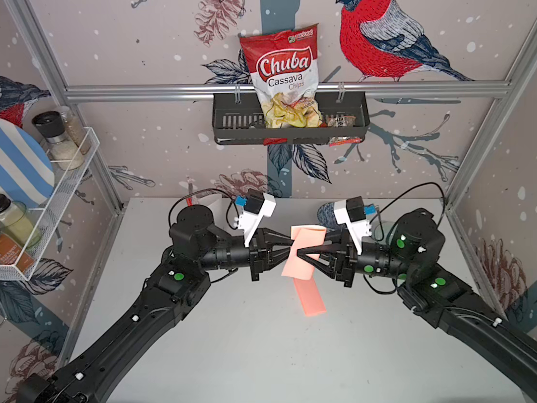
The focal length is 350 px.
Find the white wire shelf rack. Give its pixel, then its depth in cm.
(38, 238), 72.3 cm
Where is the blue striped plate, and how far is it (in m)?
(17, 167), 0.753 m
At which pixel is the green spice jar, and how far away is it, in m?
(12, 218), 0.656 m
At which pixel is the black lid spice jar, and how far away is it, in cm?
(64, 154), 84.2 cm
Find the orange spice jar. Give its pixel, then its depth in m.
(6, 250), 0.634 m
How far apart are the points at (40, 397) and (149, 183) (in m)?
0.908
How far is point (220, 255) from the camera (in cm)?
59.8
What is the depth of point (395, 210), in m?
1.212
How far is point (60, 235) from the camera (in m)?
0.969
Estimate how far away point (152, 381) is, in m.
0.871
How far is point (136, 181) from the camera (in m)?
1.216
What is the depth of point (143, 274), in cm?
105.0
